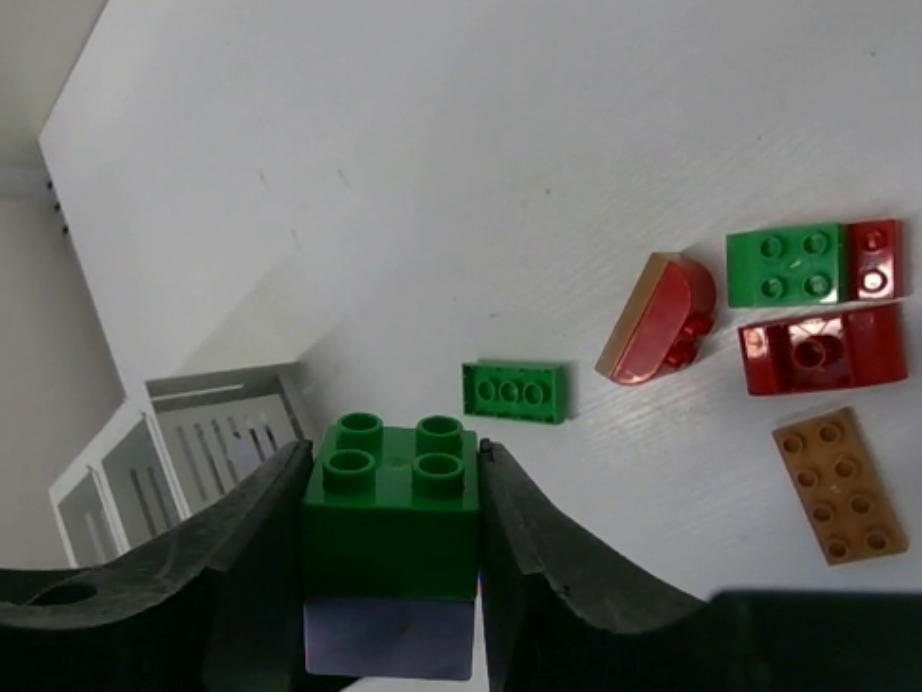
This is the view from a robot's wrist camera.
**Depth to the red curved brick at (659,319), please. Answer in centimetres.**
33.8 cm.

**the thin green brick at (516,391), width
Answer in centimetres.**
3.3 cm.

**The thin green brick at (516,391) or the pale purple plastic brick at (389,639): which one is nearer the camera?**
The pale purple plastic brick.

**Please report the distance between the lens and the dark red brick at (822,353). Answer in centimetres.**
31.0 cm.

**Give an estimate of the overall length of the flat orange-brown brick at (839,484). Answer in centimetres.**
6.3 cm.

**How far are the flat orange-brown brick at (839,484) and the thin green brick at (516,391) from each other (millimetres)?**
166 mm.

